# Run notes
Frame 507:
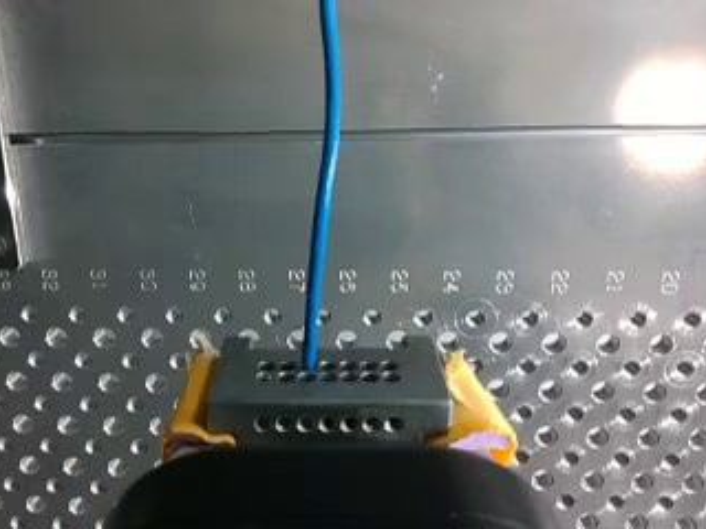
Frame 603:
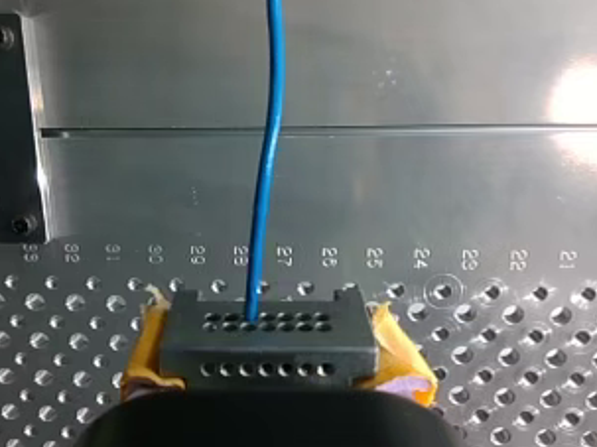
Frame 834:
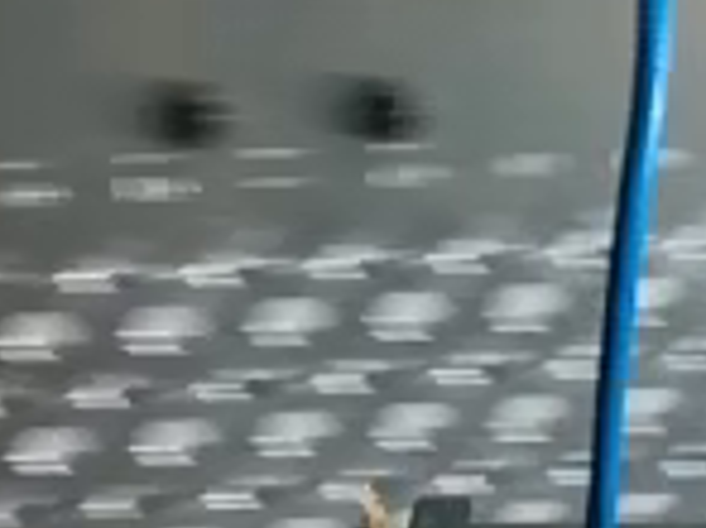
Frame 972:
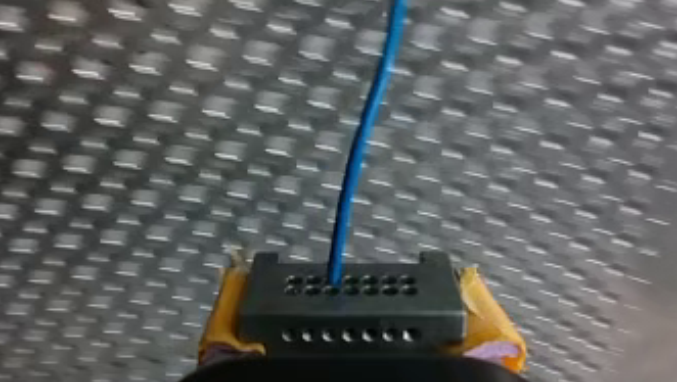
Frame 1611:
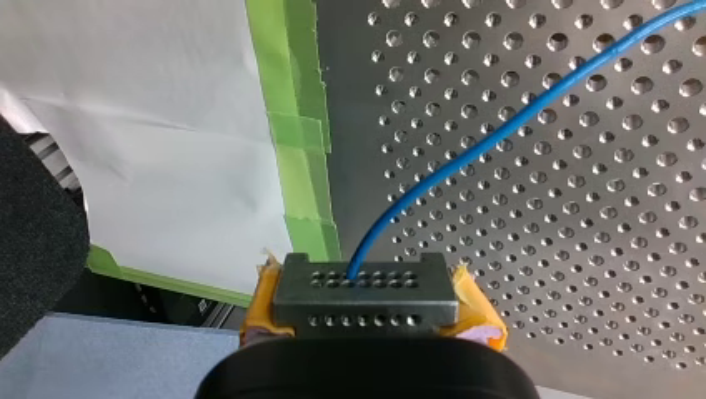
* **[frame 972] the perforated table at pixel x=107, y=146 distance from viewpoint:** 0.241 meters
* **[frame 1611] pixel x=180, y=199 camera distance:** 0.434 meters
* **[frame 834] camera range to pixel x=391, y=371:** 0.248 meters
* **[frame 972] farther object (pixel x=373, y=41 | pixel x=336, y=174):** pixel x=336, y=174
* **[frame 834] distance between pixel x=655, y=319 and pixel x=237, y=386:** 0.072 meters
